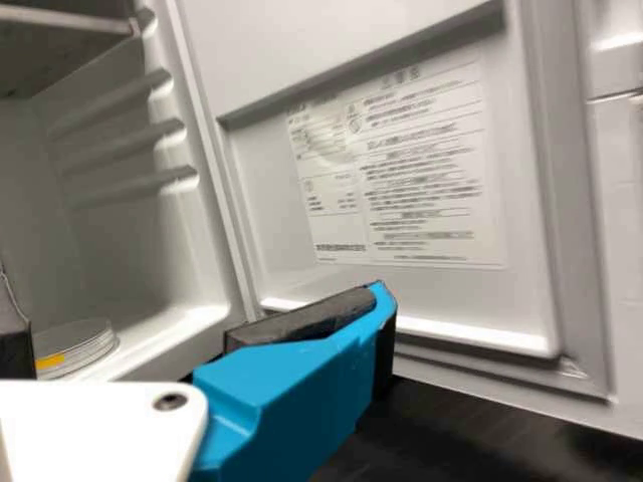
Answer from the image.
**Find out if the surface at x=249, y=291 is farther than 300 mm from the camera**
Yep.

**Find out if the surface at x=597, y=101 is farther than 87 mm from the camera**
Yep.

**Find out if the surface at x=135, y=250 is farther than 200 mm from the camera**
Yep.

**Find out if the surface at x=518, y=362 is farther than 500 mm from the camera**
Nope.

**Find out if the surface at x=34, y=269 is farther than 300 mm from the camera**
Yep.

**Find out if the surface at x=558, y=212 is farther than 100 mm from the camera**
Yep.

